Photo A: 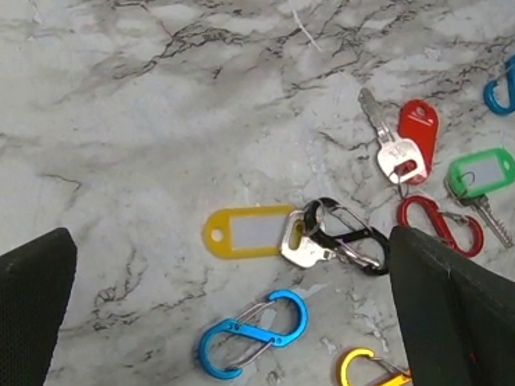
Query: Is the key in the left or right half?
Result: right
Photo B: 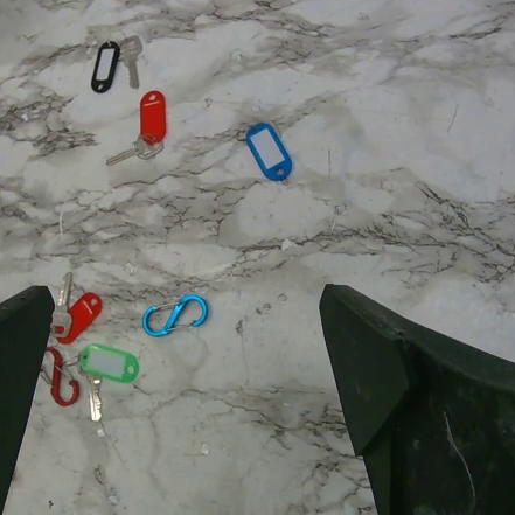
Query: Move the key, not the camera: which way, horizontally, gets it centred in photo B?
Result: right
